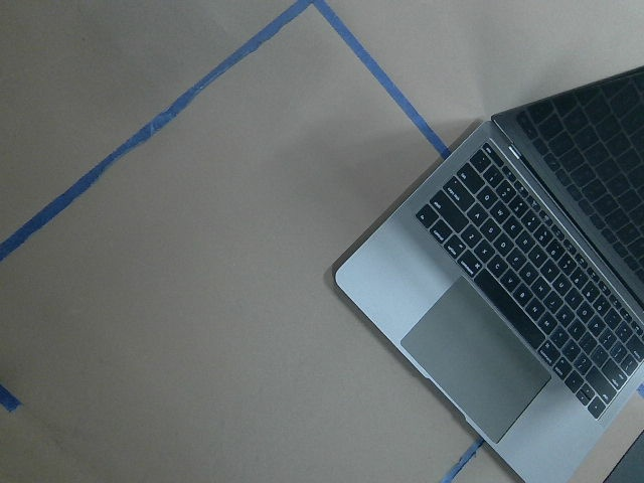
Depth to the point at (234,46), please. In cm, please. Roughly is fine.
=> 39cm
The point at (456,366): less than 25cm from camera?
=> nope
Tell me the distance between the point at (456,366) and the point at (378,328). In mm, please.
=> 82mm
